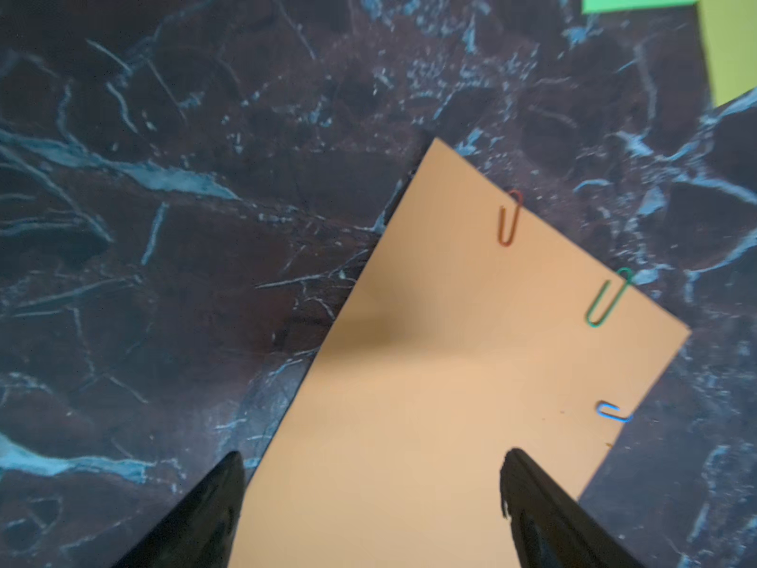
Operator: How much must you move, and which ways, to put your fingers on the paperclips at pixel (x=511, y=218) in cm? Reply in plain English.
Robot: The fingertips need to go 5.7 cm right, 5.0 cm up and 6.7 cm forward.
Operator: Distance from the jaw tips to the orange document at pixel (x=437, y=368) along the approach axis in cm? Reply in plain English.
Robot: 4.5 cm.
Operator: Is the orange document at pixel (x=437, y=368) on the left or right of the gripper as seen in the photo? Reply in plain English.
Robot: It's right for the orange document at pixel (x=437, y=368).
